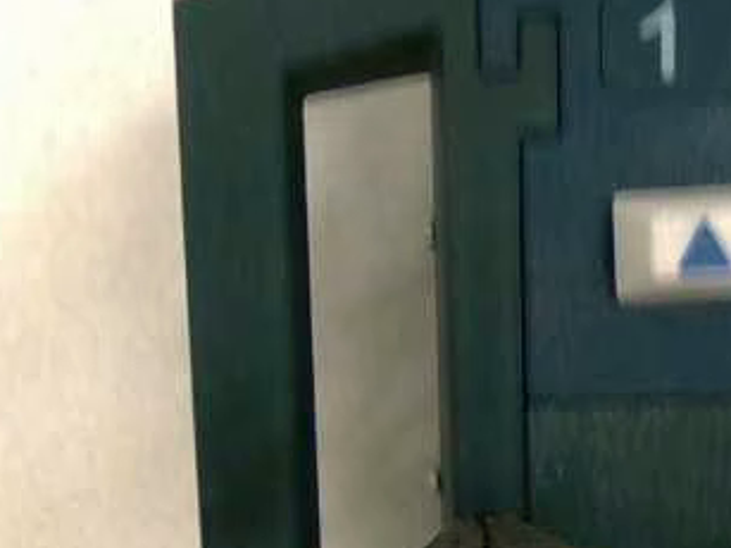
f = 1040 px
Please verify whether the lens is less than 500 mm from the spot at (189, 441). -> yes
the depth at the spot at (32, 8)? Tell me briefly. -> Depth: 239 mm.
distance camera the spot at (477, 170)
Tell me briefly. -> 146 mm, roughly.
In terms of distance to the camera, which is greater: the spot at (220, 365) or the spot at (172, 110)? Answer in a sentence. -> It would be the spot at (172, 110).
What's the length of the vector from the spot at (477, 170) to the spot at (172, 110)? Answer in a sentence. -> It's about 110 mm.
